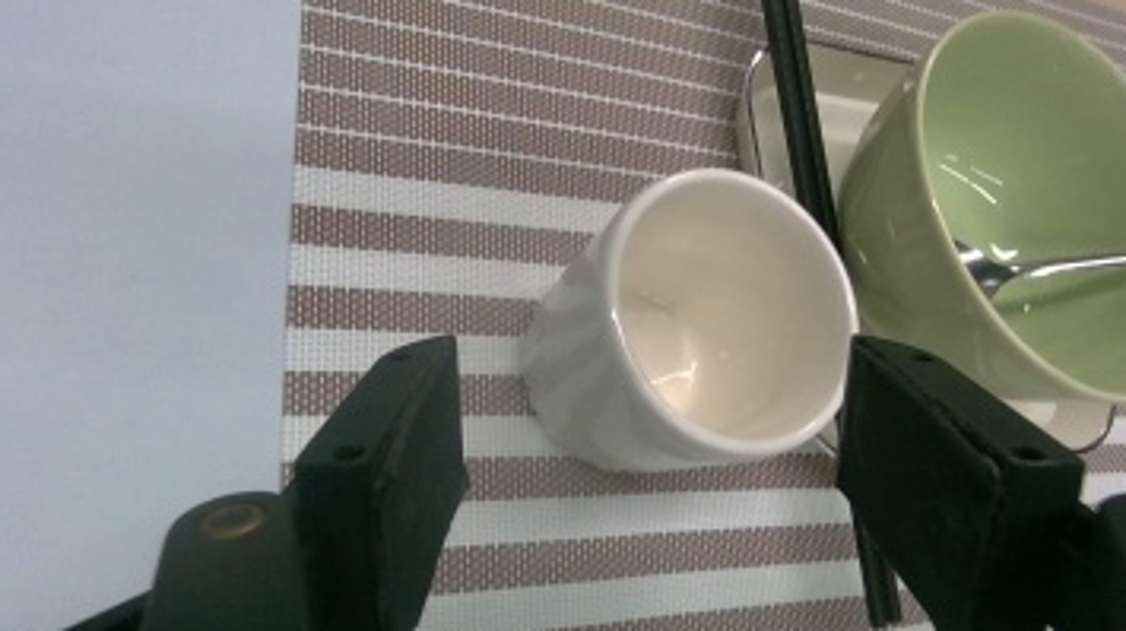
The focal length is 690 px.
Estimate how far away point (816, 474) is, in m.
0.224
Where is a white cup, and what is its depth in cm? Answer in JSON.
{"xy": [683, 350], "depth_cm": 21.4}
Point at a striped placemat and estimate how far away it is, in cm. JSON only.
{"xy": [515, 87], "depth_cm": 21.7}
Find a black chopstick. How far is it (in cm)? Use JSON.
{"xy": [788, 23], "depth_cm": 23.6}
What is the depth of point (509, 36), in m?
0.221
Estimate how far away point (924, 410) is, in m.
0.083
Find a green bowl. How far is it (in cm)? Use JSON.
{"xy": [1019, 160], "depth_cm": 24.3}
